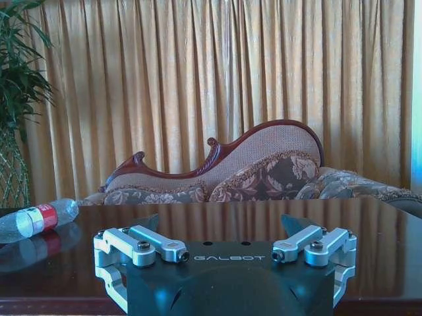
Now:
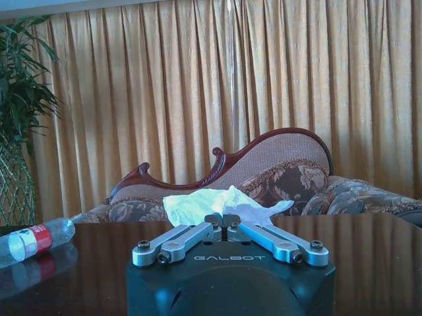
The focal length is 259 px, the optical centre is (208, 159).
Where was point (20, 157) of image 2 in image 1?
[13, 144]
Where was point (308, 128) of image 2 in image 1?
[301, 120]
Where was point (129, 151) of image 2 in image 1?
[124, 140]
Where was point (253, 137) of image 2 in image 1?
[247, 128]
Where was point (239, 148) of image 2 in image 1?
[233, 139]
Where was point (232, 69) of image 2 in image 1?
[227, 60]
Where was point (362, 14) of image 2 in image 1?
[357, 9]
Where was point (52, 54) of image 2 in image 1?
[46, 40]
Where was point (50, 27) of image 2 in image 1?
[43, 13]
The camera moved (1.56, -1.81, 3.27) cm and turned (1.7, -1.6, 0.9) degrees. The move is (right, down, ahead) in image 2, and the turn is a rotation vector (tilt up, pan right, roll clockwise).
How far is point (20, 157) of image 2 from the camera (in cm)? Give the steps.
Same point in image 1: (13, 144)
Lens distortion: small
Corrected for the turn = (13, 144) rotated by (-1.7, 1.6, -0.9) degrees = (24, 155)
Parallax in x = 24 - 20 = 4 px, too small to triangulate
Depth by eye ≈ 198.2 cm
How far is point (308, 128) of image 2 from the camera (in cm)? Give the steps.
Same point in image 1: (301, 120)
Lens distortion: small
Corrected for the turn = (301, 120) rotated by (-1.7, 1.6, -0.9) degrees = (308, 126)
Parallax in y = 126 - 128 = -2 px, too small to triangulate
Depth by eye ≈ 239.6 cm
